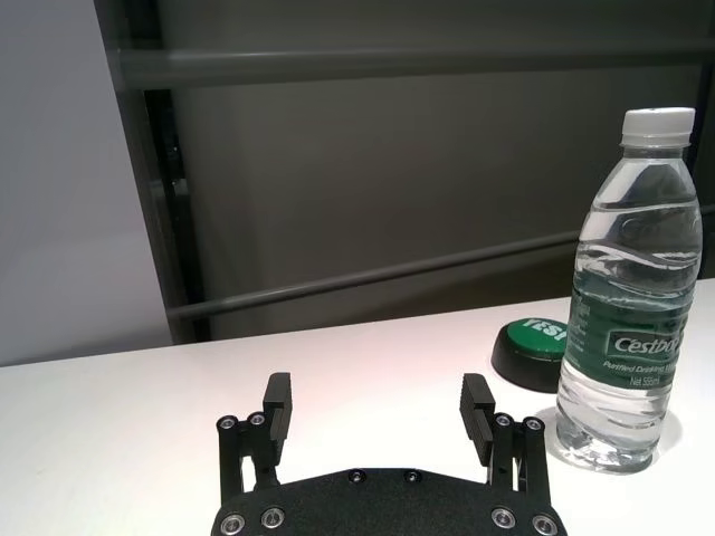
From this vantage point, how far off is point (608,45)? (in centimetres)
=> ~75.5 cm
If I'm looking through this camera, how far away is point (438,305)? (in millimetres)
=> ~1057 mm
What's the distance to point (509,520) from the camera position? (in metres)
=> ~0.096 m
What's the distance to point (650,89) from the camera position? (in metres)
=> ~1.053 m
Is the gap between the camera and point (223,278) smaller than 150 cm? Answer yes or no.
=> yes
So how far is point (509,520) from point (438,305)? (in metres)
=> ~0.977 m
